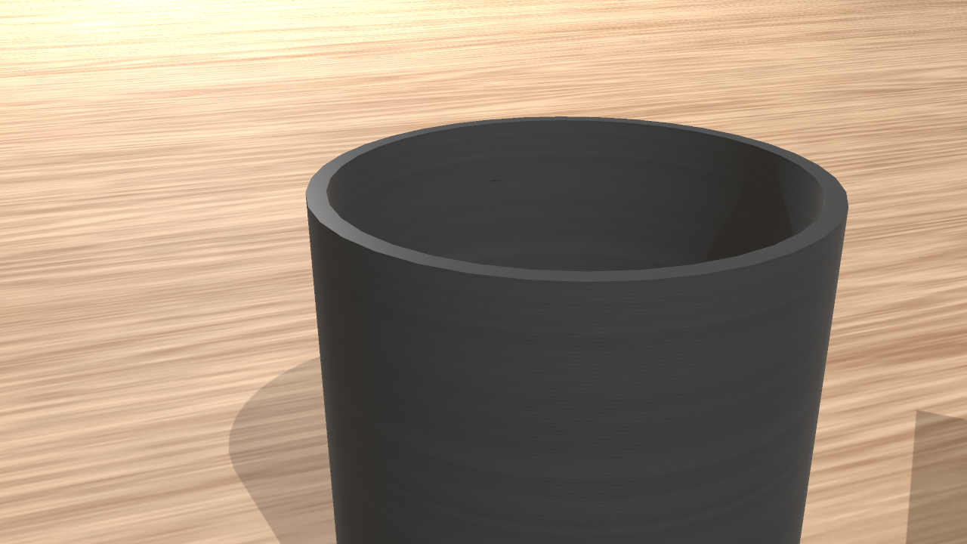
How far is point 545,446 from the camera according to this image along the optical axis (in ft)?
0.380

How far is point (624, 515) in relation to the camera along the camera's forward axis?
0.392 ft

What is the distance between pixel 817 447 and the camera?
0.214 metres

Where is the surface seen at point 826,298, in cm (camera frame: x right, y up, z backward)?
(4.6, -0.3, -12.6)

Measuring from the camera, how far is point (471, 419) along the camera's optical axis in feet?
0.384

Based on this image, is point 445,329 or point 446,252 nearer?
point 445,329

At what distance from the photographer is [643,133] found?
17.4 cm

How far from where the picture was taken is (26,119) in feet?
1.697

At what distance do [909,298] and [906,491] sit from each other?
0.345 feet

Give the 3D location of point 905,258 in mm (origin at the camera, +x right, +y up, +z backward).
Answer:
(142, 5, -318)

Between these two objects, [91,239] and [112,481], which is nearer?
[112,481]

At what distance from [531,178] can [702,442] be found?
7.6 centimetres

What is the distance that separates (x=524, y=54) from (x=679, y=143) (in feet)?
1.755

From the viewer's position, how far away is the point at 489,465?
0.119m

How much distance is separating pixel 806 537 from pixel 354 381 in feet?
0.346

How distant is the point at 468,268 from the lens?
111 millimetres

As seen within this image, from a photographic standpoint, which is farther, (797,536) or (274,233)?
(274,233)
